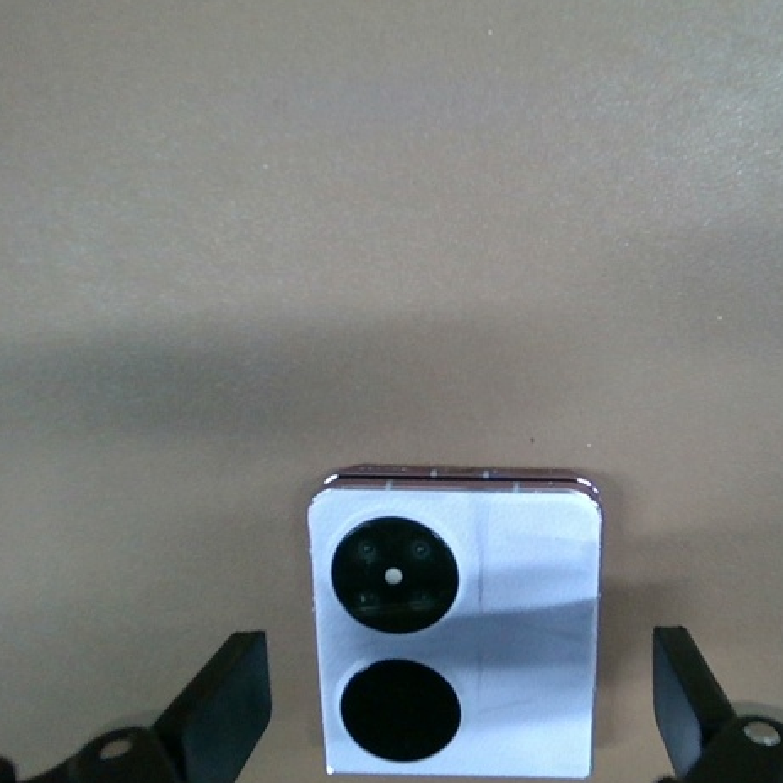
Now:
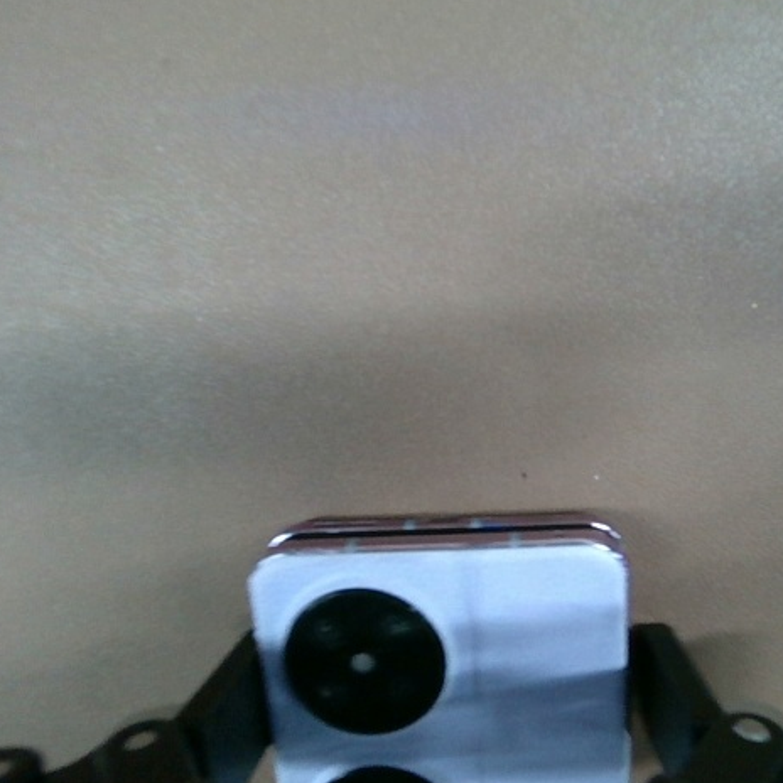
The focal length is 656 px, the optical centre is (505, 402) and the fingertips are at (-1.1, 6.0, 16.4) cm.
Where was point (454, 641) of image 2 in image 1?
[466, 563]
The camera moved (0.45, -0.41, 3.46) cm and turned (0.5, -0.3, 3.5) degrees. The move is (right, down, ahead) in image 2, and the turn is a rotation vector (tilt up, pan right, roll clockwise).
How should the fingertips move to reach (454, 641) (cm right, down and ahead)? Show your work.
Same point in image 1: (466, 563)
Lens distortion: small
Without the rotation = (466, 563) rotated by (-0.5, 0.3, -3.5) degrees = (479, 571)
Disparity in y = 571 - 641 = -70 px
Pixels from centre = 571 - 402 = 169 px
Depth = (focal length * move down - pixels from centre * move ahead) / disparity = (656 * (-0.41) - 169 * 3.46) / (-70) = (-268.96 - 584.74) / (-70) = -853.7 / (-70) = 12.2 cm
Right of the camera = (x - centre x) * depth / focal length = (454 - 505) * 12.2 / 656 = -0.9 cm
Down from the camera = (y - centre y) * depth / focal length = (641 - 402) * 12.2 / 656 = 4.4 cm
From the fingertips = (right, down, depth) - fingertips = (-0.9, 4.4, 12.2) - (-1.1, 6.0, 16.4) = (0.2, -1.6, -4.2) cm
Between the fingers? no
